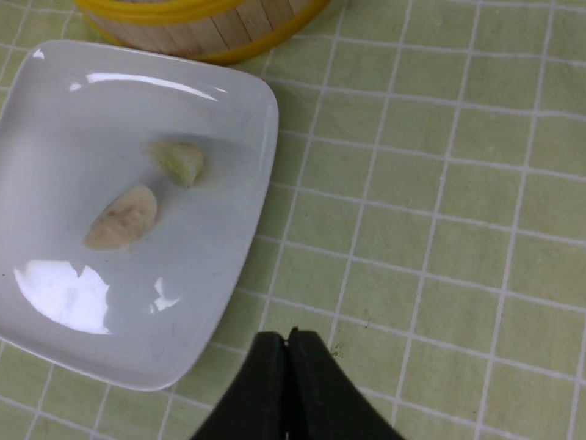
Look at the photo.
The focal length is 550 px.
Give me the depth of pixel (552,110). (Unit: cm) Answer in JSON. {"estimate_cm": 37.3}
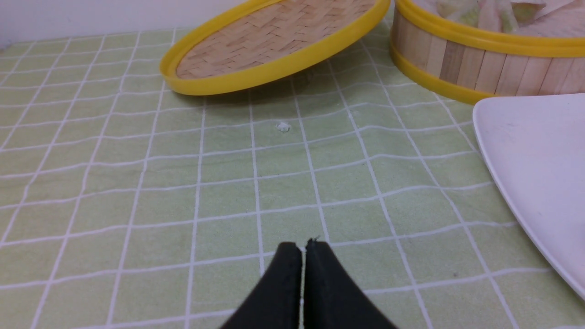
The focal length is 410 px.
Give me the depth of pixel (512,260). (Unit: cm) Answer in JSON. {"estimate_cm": 27.1}
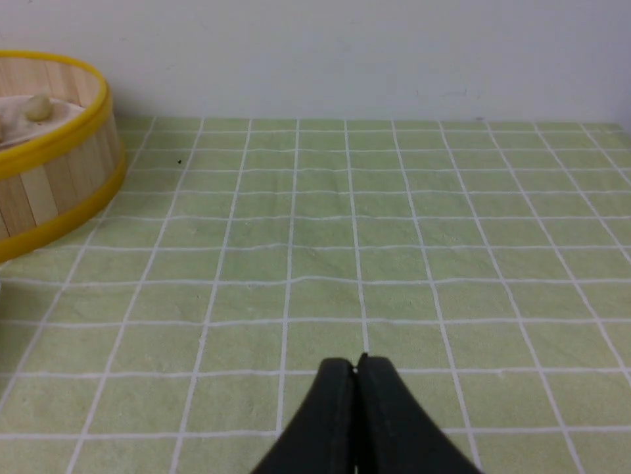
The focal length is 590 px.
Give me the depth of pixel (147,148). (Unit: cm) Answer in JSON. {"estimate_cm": 55.8}
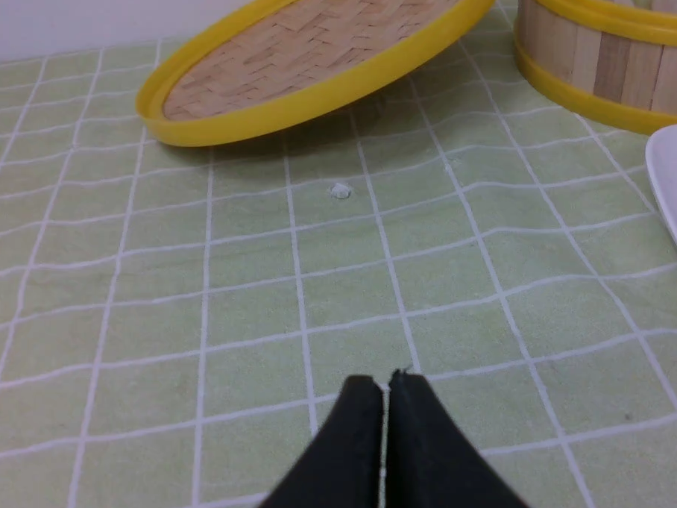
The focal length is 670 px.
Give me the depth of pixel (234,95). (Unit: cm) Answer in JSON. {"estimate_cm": 47.1}
